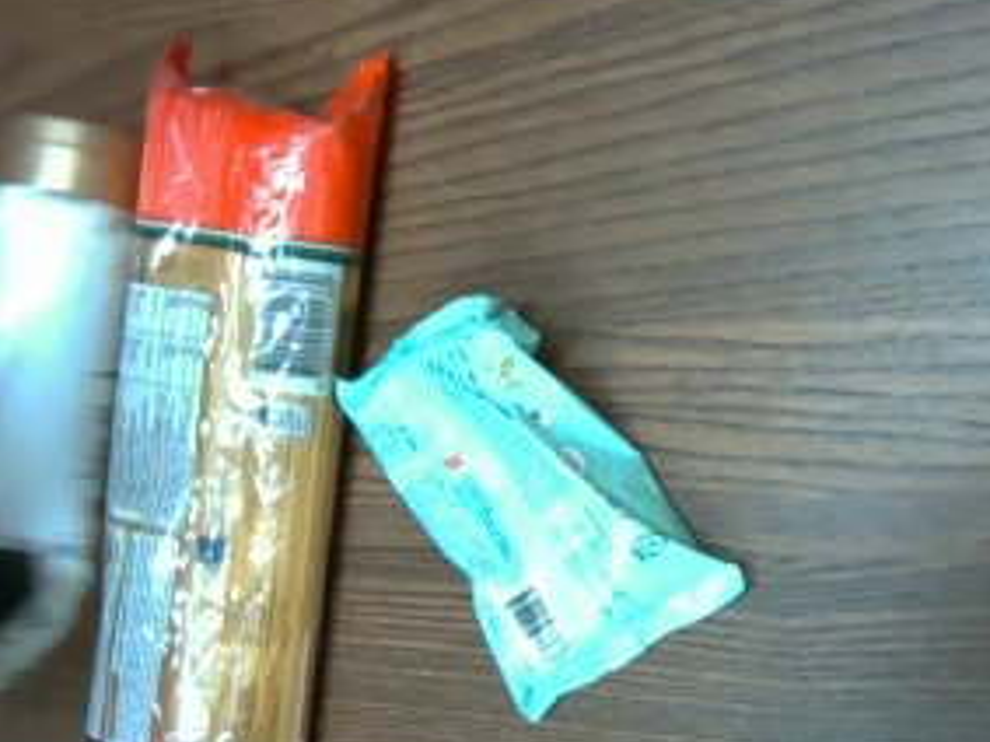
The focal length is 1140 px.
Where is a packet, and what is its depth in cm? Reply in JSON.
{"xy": [533, 491], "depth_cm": 35.5}
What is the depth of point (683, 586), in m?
0.351
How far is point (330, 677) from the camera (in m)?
0.410
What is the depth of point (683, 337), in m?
0.367
